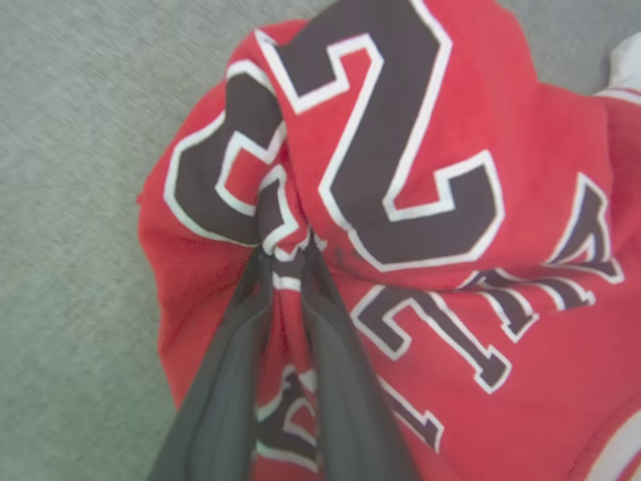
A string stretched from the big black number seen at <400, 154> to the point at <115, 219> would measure 89 mm.
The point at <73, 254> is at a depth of 96 mm.
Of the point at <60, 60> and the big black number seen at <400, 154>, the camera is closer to the big black number seen at <400, 154>.
